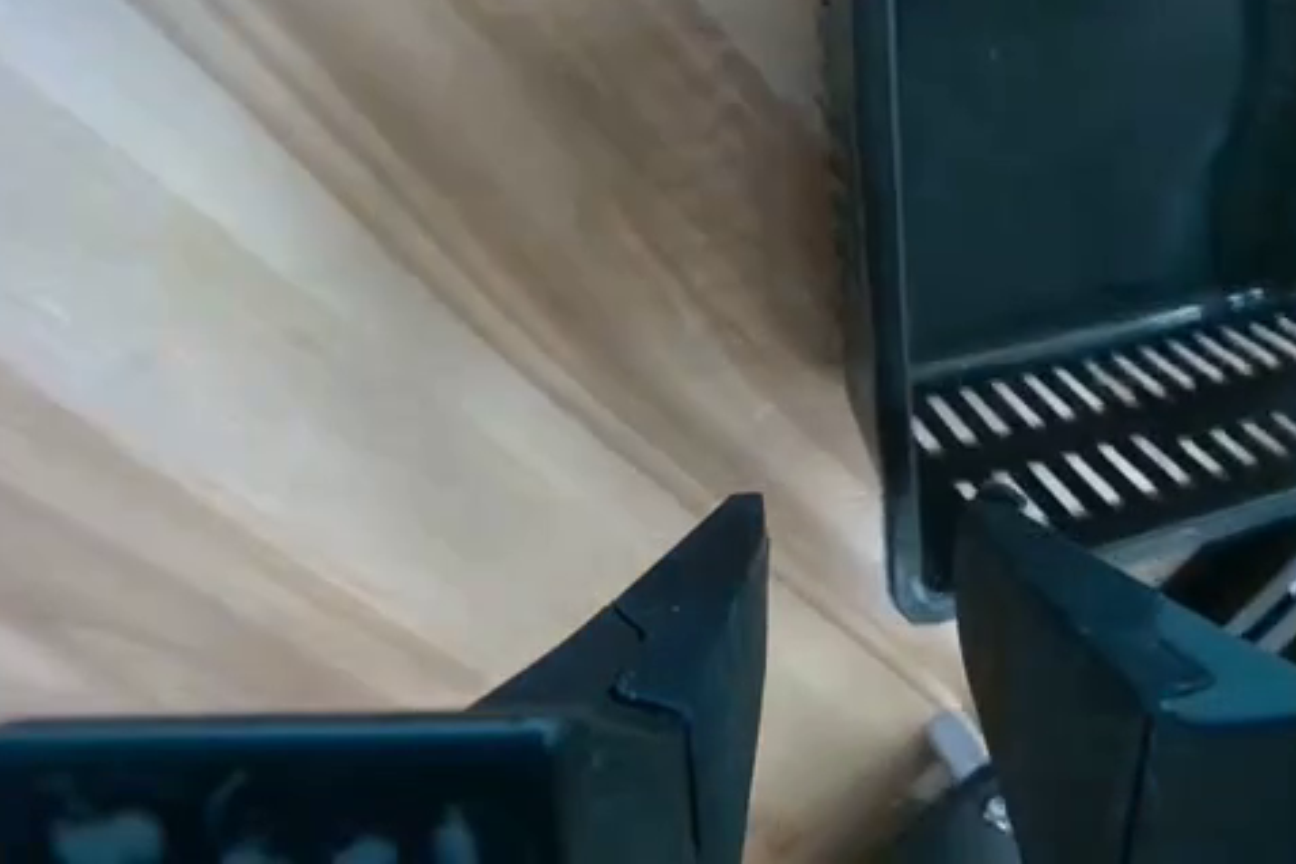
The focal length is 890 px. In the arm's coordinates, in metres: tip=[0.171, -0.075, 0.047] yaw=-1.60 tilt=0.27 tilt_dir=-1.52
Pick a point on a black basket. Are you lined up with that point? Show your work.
Black basket: pixel (1234, 131)
Going straight down, the gripper lands at: (746, 367)
Offset right in the picture: about 0.106 m
Offset up in the picture: about 0.043 m
Picture right, in the arm's axes = (cos(yaw), sin(yaw)) = (cos(-1.60), sin(-1.60)) = (-0.029, -1.000)
Picture up, in the arm's axes = (-sin(yaw), cos(yaw)) = (1.000, -0.029)
Move = offset right * picture right + offset up * picture up = 0.106 * (-0.029, -1.000) + 0.043 * (1.000, -0.029) = (0.040, -0.107) m
Target = tip + move = (0.171, -0.075) + (0.040, -0.107) = (0.211, -0.182) m
Length of the move = sqrt(0.040^2 + (-0.107)^2) = 0.114 m
Lined up (within 0.02 m)? 0.114 >= 0.02, so no
